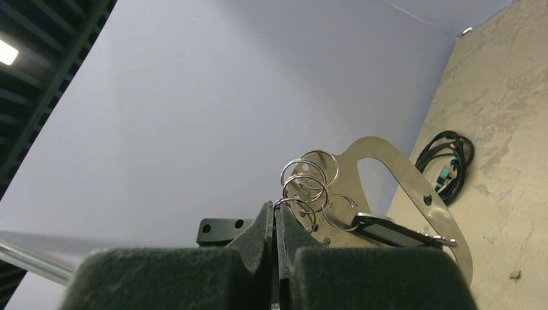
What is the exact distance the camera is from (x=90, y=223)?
70.3 centimetres

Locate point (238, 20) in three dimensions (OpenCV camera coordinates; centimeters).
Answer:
(-11.4, -38.4, 77.8)

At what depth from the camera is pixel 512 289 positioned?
355 millimetres

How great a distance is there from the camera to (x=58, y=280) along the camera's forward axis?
2.176 feet

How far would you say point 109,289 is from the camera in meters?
0.031

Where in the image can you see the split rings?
(309, 177)

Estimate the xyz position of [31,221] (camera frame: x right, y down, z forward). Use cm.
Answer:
(-61.8, 15.7, 69.1)

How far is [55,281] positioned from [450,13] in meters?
1.218

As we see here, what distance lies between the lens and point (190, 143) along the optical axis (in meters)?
0.740

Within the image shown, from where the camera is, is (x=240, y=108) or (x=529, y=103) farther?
(x=240, y=108)

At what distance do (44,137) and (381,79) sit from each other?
2.997 ft

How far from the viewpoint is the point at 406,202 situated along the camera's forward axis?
681 millimetres

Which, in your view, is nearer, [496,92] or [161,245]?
[496,92]

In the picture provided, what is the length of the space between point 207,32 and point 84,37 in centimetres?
238.9

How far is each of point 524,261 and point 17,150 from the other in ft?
11.047

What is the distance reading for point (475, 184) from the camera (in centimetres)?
49.0

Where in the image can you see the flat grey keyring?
[413, 187]

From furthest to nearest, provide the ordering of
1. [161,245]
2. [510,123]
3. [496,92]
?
[161,245] → [496,92] → [510,123]

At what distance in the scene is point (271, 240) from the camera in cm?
9.5
